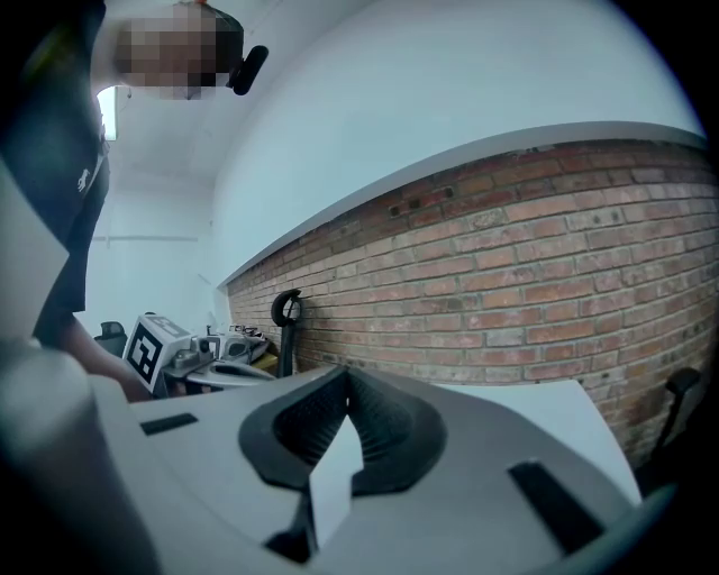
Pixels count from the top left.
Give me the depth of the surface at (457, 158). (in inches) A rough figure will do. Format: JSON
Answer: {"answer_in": 14}
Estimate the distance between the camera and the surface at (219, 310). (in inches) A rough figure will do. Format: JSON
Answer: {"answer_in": 68}
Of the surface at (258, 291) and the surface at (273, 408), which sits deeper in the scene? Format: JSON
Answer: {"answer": "surface at (258, 291)"}
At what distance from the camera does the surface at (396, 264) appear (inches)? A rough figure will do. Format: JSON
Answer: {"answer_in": 23}
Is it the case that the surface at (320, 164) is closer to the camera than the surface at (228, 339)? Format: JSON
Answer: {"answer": true}
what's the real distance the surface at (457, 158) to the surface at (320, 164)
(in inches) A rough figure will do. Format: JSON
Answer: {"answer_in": 19}
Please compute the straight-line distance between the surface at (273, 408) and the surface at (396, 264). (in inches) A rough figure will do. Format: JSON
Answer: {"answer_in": 22}
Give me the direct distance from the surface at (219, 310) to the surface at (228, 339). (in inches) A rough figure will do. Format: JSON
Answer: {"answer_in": 54}
